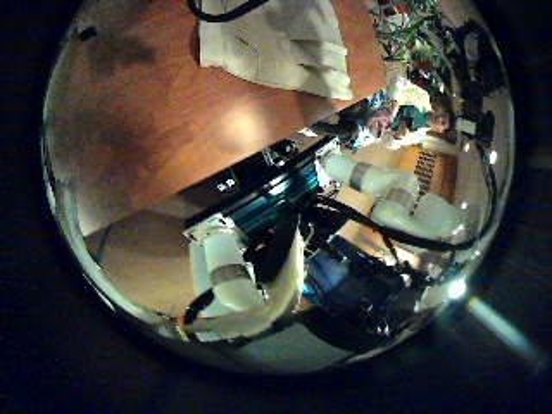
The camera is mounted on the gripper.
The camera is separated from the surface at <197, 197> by 89.6 centimetres.
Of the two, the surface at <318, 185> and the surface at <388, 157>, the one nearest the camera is the surface at <318, 185>.
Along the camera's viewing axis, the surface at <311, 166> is 43.8 centimetres out.
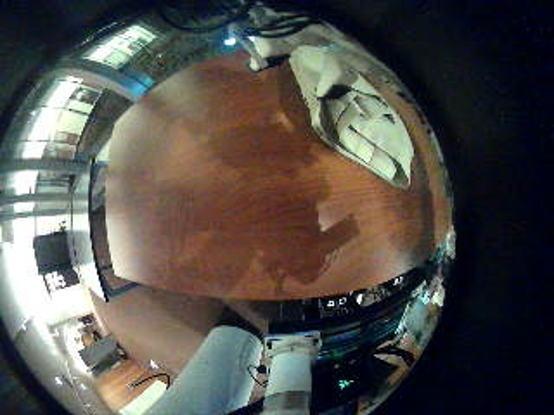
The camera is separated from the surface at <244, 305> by 99.5 centimetres.
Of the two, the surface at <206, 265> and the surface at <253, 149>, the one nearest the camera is the surface at <253, 149>.
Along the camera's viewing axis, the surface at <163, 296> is 133.8 centimetres out.
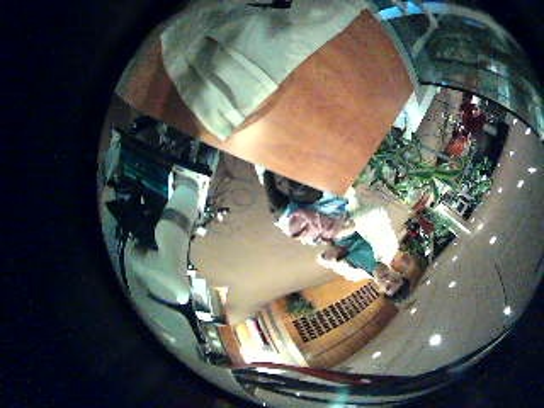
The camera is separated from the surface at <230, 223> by 112.6 centimetres.
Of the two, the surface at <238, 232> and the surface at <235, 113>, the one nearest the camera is the surface at <235, 113>.
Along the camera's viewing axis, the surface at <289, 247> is 180.9 centimetres out.
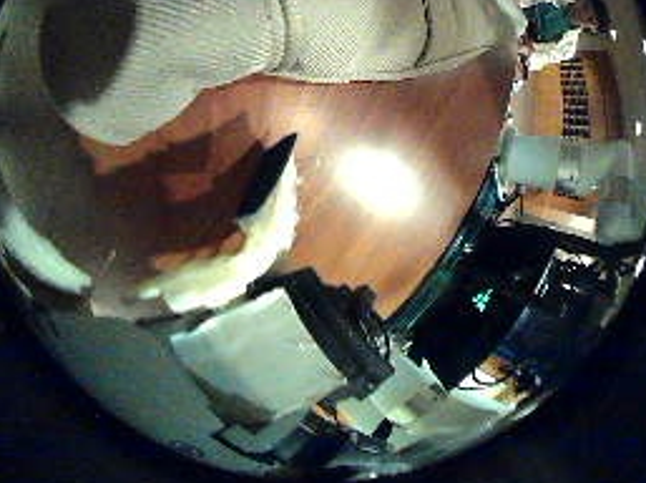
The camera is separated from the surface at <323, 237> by 8.4 centimetres.
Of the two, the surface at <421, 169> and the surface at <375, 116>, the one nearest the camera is the surface at <375, 116>.
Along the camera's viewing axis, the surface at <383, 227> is 9.8 centimetres out.
